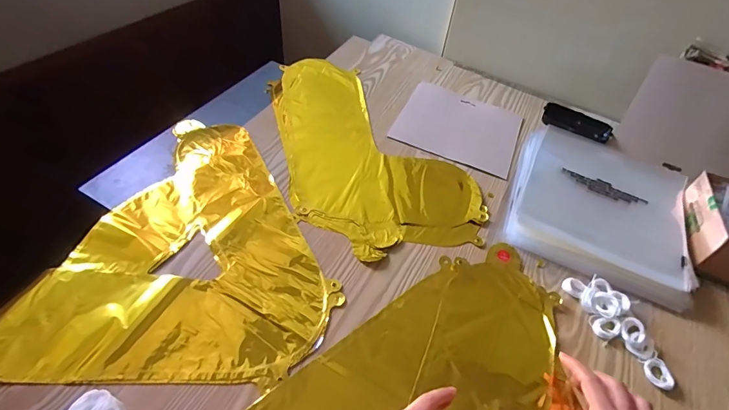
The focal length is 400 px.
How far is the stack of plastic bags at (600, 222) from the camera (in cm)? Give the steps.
Opposite edges: (508, 207), (698, 279)
True size: about 27.9 cm
Size in pixels = sqrt((698 - 508)^2 + (279 - 207)^2) = 203 px
Depth = focal length * true size / size in pixels = 400 * 27.9 / 203 = 55.0 cm
